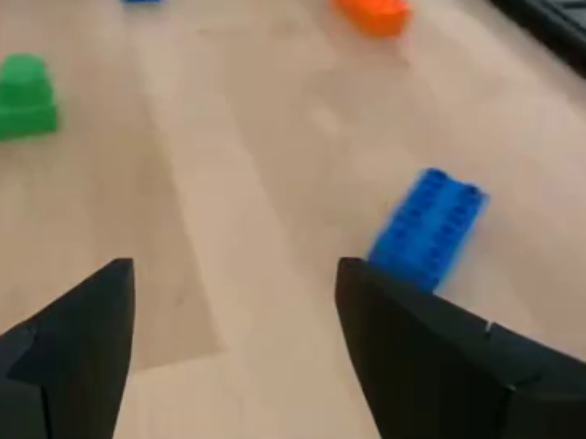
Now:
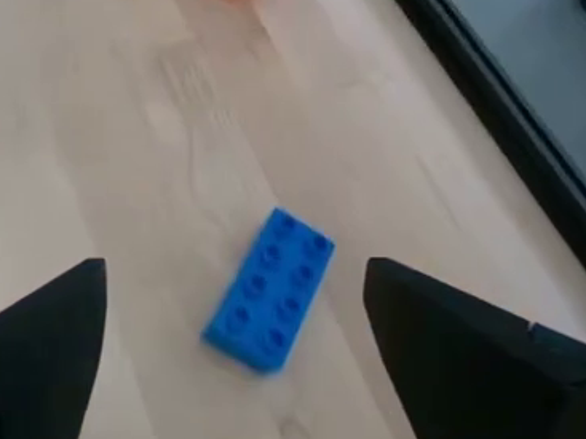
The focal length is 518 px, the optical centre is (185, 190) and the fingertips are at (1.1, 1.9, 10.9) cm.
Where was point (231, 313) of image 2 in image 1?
[393, 237]
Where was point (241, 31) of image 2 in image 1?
[387, 62]
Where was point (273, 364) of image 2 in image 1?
[435, 274]
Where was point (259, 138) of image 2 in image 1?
[407, 131]
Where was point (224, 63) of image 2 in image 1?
[373, 82]
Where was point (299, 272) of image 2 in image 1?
[453, 210]
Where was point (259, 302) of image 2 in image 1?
[418, 230]
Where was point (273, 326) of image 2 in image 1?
[433, 246]
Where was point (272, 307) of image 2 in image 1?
[430, 233]
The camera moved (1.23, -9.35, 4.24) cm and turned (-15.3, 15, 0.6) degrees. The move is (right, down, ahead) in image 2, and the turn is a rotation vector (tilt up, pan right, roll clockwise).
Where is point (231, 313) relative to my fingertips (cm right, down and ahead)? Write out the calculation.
In image 1: (393, 237)
Lens distortion: small
With the camera's turn undone = (393, 237) rotated by (15.3, -15, -0.6) degrees = (248, 97)
Parallax in y = 97 − 313 = -216 px
Pixels from centre = 97 − 190 = -93 px
Depth = (focal length × move down − pixels from centre × move ahead) ÷ parallax = (518 × (-9.35) − (-93) × 4.24) ÷ (-216) = (-4843.3 − (-394.32)) ÷ (-216) = -4448.98 ÷ (-216) = 20.6 cm
Right of the camera = (x − centre x) × depth ÷ focal length = (231 − 185) × 20.6 ÷ 518 = 1.8 cm
Down from the camera = (y − centre y) × depth ÷ focal length = (313 − 190) × 20.6 ÷ 518 = 4.9 cm
From the fingertips = (right, down, depth) − fingertips = (1.8, 4.9, 20.6) − (1.1, 1.9, 10.9) = (0.7, 3.0, 9.7) cm
Would the fingertips close on that exact spot? no
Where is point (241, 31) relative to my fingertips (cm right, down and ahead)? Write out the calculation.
In image 1: (387, 62)
Lens distortion: small
With the camera's turn undone = (387, 62) rotated by (15.3, -15, -0.6) degrees = (252, -87)
Parallax in y = -87 − 31 = -118 px
Pixels from centre = -87 − 190 = -277 px
Depth = (focal length × move down − pixels from centre × move ahead) ÷ parallax = (518 × (-9.35) − (-277) × 4.24) ÷ (-118) = (-4843.3 − (-1174.48)) ÷ (-118) = -3668.82 ÷ (-118) = 31.1 cm
Right of the camera = (x − centre x) × depth ÷ focal length = (241 − 185) × 31.1 ÷ 518 = 3.4 cm
Down from the camera = (y − centre y) × depth ÷ focal length = (31 − 190) × 31.1 ÷ 518 = -9.5 cm
From the fingertips = (right, down, depth) − fingertips = (3.4, -9.5, 31.1) − (1.1, 1.9, 10.9) = (2.3, -11.4, 20.2) cm
Would the fingertips close on that exact spot? no
